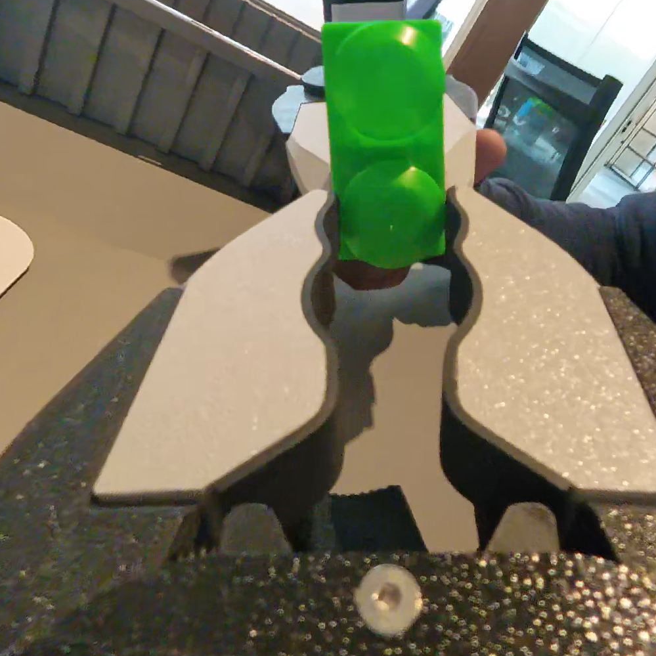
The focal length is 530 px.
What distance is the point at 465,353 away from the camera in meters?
0.08

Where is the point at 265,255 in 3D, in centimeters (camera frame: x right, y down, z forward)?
(-1.1, -1.5, 10.2)

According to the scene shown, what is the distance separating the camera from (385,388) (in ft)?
1.05

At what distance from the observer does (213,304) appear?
0.09 meters

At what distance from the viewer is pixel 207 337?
87 mm

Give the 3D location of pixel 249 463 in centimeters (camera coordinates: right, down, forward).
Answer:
(-0.9, 1.5, 7.0)

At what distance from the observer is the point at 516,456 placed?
2.61 inches

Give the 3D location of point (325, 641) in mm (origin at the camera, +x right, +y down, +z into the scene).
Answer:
(0, 26, 52)

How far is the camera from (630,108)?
272.3cm

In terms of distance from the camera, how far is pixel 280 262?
9.9 centimetres

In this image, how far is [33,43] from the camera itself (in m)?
0.36

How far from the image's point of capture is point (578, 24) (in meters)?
3.80
